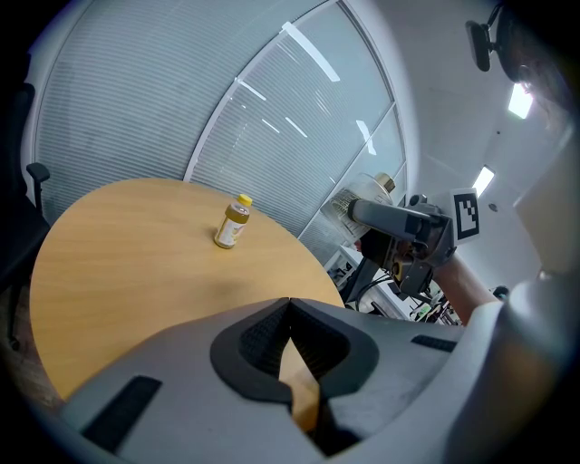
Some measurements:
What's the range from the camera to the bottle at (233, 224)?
The camera is 36.3 centimetres from the bottle at (233, 224).
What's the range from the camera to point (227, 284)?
The camera is 30.3 centimetres from point (227, 284).
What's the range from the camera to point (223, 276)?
The camera is 31.3 centimetres from point (223, 276).
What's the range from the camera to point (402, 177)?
The camera is 194.0 centimetres from point (402, 177).
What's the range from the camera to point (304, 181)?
The camera is 104.8 centimetres from point (304, 181).
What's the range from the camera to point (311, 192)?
The camera is 115.4 centimetres from point (311, 192).
